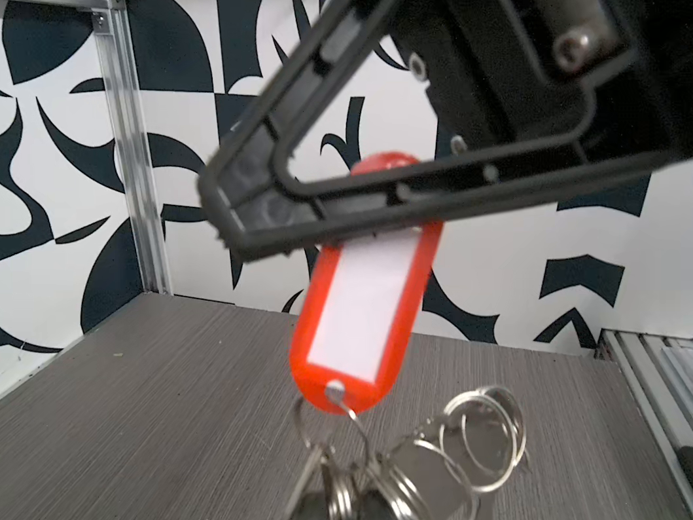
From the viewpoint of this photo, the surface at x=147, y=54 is sixty-five centimetres away.
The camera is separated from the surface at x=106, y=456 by forty-three centimetres.
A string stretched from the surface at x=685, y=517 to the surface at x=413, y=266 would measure forty-five centimetres.
